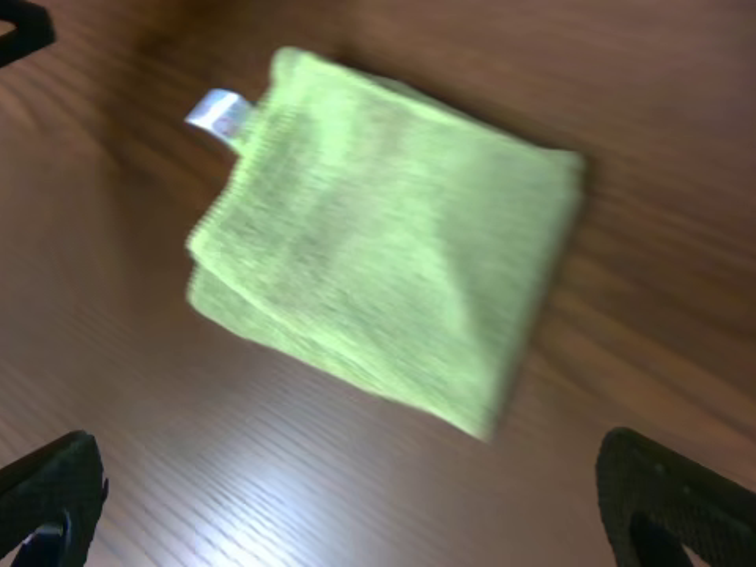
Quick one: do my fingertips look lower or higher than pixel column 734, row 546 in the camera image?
higher
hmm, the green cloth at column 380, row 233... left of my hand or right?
right
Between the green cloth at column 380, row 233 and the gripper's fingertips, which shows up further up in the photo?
the green cloth at column 380, row 233
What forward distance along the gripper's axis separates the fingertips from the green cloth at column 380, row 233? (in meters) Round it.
approx. 0.14 meters
